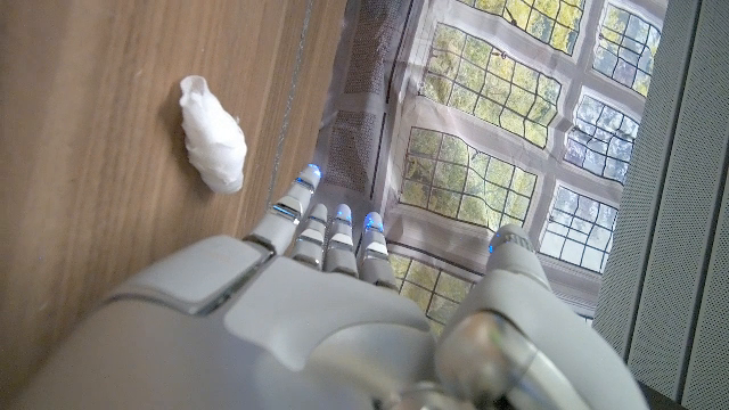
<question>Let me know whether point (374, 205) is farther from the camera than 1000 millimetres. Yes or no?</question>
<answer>no</answer>
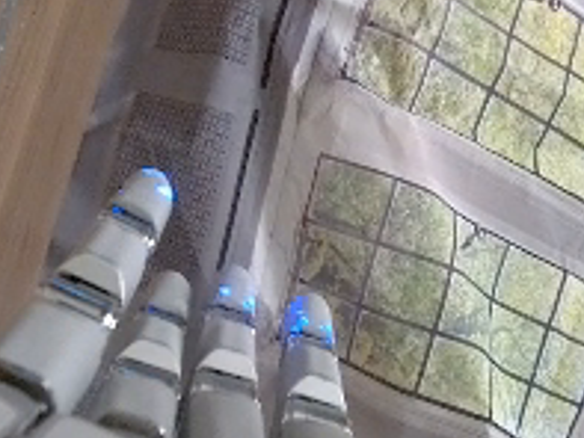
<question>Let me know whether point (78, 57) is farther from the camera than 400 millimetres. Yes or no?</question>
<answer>yes</answer>
